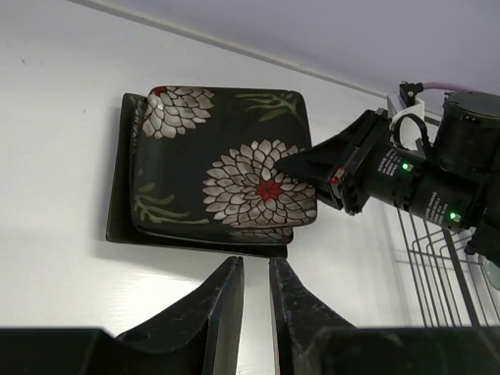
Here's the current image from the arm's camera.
To center on the flowered plate at (209, 144), the arm must translate left.
The distance between the camera and the flowered plate at (209, 144) comes out to 0.424m.
